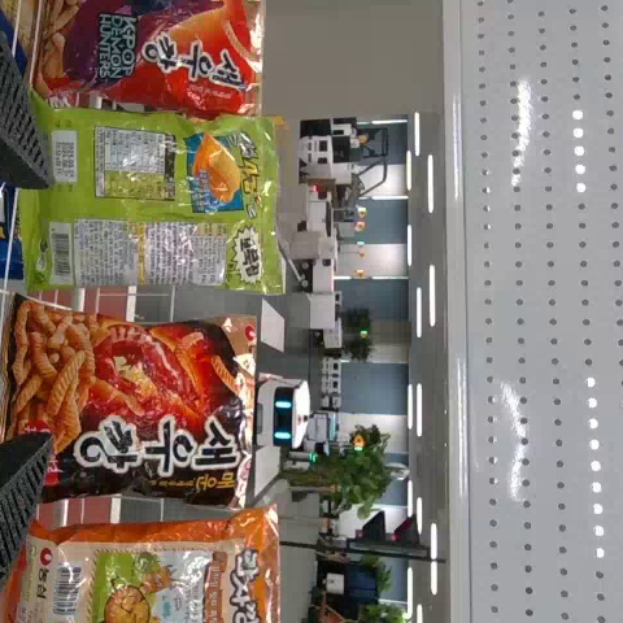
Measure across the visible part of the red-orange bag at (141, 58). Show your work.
Actual size ~ 19.1 cm
Edge pixels: (40, 58), (261, 58)
Size in pixels = 261 - 40 = 221 px
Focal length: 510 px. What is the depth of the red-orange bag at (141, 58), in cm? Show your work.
Distance = focal length * actual size / size in pixels = 510 * 19.1 / 221 = 44.1 cm
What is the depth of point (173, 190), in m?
0.427
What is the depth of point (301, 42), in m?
1.951
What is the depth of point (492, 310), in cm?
41.7
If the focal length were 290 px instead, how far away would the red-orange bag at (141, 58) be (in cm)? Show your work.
Distance = focal length * actual size / size in pixels = 290 * 19.1 / 221 = 25.1 cm
